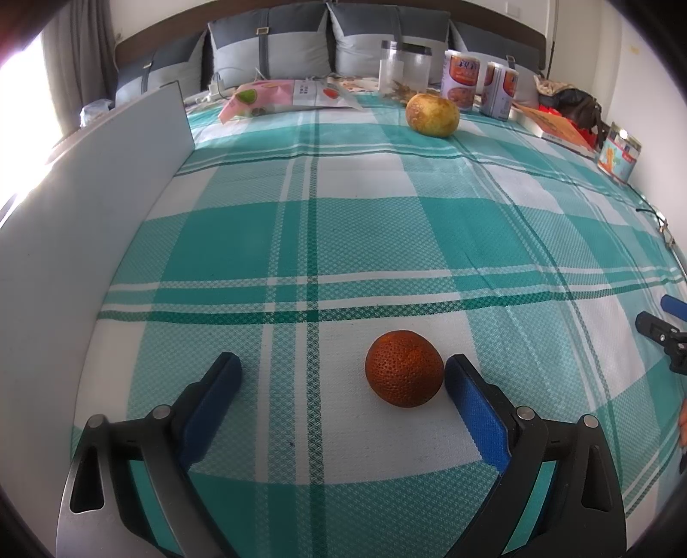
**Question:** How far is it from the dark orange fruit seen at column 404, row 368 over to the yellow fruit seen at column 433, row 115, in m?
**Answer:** Approx. 0.282 m

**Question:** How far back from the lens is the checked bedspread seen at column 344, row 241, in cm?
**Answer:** Approx. 15.9 cm

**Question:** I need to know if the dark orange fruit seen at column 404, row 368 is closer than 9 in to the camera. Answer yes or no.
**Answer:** Yes

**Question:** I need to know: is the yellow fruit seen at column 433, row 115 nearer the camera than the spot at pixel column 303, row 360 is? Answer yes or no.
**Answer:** No

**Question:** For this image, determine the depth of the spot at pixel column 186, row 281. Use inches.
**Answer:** Approx. 5.6 in

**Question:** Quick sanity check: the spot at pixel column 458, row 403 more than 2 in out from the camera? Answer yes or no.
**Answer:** Yes

